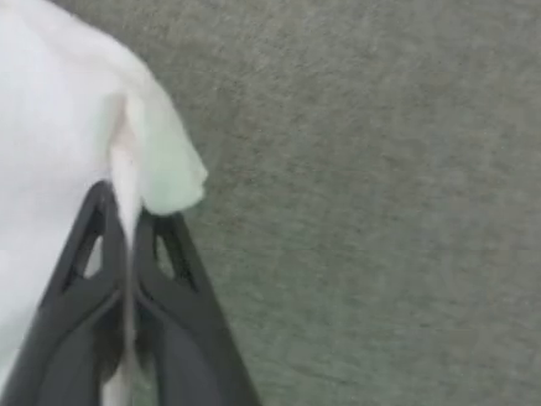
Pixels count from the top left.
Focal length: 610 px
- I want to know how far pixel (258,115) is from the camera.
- From where the picture was taken, pixel (258,115) is about 5.4 inches away.
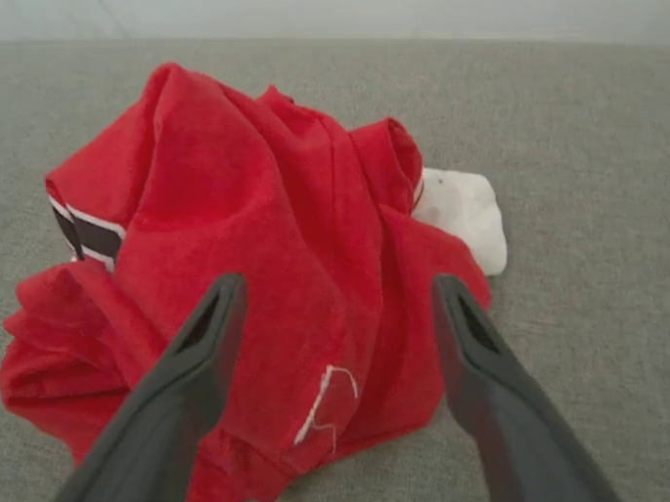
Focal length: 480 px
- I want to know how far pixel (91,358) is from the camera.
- From where the picture was taken, pixel (91,358) is about 6.1 inches away.
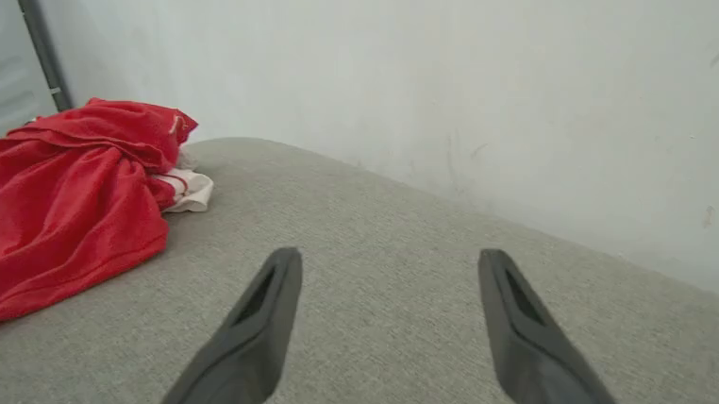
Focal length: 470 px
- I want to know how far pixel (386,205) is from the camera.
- From where the picture was taken, pixel (386,205) is about 15.0 inches away.
